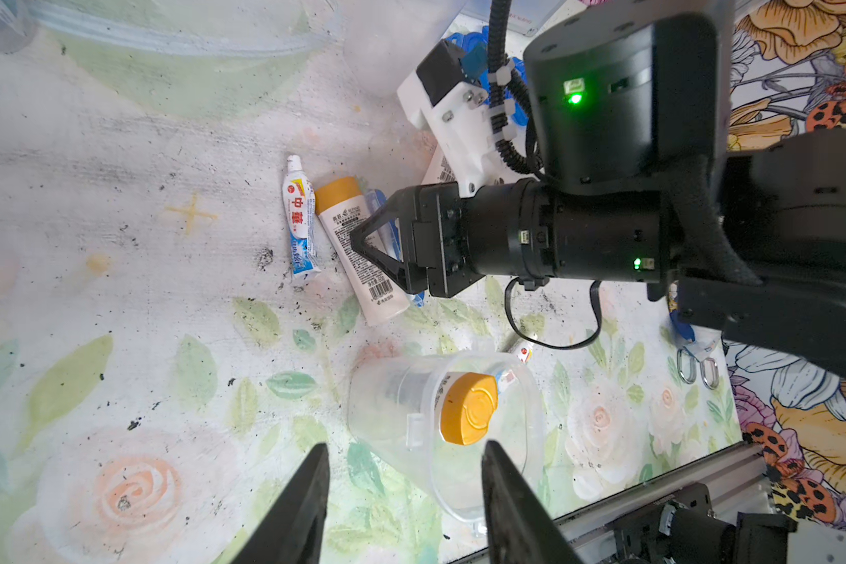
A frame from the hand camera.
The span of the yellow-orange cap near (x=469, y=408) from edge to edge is 3 centimetres.
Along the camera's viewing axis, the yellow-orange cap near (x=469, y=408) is 19 centimetres out.
